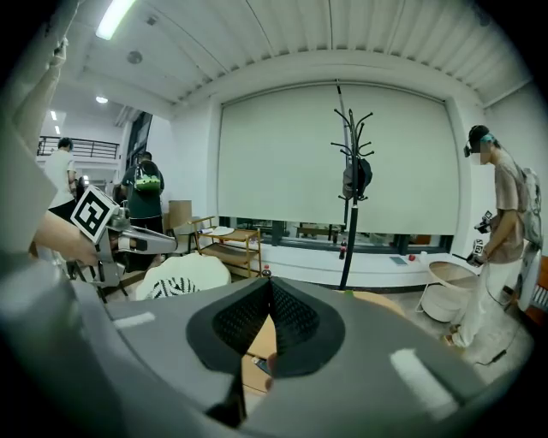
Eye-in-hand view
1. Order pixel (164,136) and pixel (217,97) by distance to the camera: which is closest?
pixel (217,97)
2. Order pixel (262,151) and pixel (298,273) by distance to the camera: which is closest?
pixel (298,273)
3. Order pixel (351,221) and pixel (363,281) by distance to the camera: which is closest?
pixel (351,221)
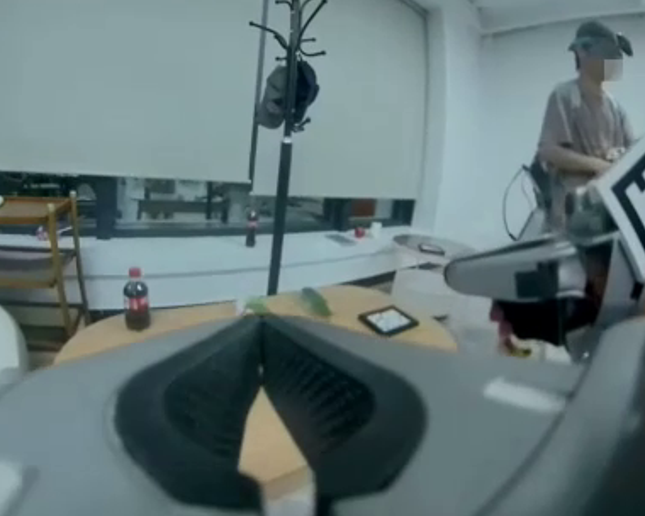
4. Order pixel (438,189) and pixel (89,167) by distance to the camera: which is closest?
pixel (89,167)
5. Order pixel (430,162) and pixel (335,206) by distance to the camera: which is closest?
pixel (335,206)
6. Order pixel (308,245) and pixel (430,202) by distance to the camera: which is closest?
pixel (308,245)
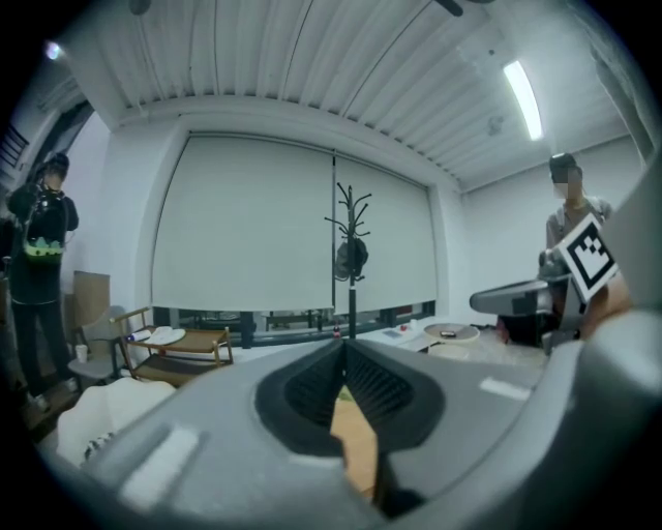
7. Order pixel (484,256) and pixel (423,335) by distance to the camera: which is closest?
pixel (423,335)
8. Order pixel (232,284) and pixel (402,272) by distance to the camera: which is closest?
pixel (232,284)
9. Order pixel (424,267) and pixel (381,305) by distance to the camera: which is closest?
pixel (381,305)
